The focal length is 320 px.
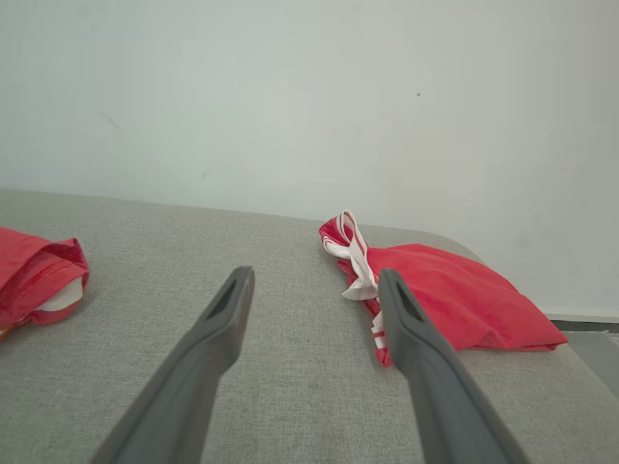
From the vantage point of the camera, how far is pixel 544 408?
230 mm

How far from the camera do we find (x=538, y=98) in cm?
64.0

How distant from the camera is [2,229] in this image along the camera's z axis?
22.6 centimetres

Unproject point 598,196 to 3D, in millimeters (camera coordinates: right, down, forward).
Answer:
(699, -89, 737)

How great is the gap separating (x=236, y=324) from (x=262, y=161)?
57.7 centimetres

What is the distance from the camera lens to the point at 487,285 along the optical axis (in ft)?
1.045

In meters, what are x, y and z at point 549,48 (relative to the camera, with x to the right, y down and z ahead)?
(0.461, -0.356, 0.604)

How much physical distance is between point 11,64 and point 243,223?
1.639 feet

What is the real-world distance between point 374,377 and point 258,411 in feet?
0.281

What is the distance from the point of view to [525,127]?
0.660 metres

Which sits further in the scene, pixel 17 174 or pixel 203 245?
pixel 17 174

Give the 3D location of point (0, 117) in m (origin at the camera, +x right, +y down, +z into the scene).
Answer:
(-0.549, -0.204, 0.569)

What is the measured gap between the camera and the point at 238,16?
0.542m

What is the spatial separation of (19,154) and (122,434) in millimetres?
757

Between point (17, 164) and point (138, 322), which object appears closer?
point (138, 322)

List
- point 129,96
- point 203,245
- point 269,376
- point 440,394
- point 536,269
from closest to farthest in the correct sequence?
point 440,394
point 269,376
point 203,245
point 129,96
point 536,269

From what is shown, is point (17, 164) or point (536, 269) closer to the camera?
point (17, 164)

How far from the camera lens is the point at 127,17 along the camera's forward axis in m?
0.530

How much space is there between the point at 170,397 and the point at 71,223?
0.429 metres

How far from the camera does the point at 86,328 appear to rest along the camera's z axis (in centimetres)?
24.0

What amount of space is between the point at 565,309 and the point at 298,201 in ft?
2.798

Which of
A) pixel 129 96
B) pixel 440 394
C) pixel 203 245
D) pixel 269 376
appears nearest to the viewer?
pixel 440 394

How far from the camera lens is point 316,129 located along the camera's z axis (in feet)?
2.044
